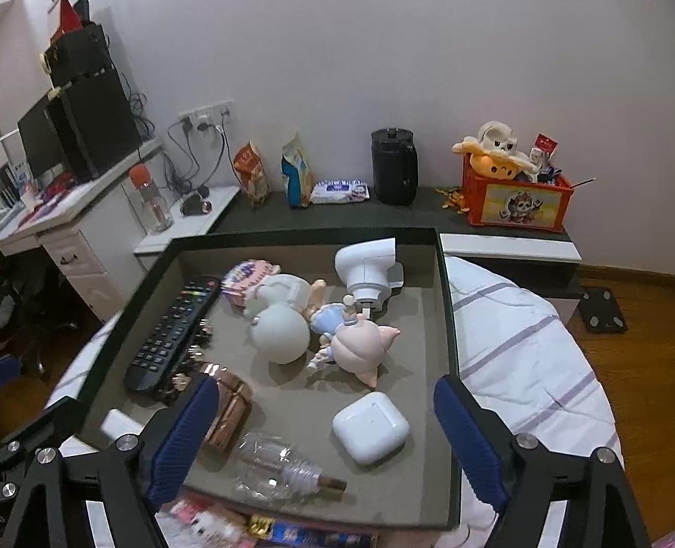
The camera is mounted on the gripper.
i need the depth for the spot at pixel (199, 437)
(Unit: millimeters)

85 mm

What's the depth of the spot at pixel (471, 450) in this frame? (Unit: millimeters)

76 mm

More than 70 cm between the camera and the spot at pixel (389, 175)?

yes

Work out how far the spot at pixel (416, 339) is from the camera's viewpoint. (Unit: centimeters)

25.0 cm

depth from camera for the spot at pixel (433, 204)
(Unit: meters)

0.979 m

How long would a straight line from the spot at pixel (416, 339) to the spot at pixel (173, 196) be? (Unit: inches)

48.8 in

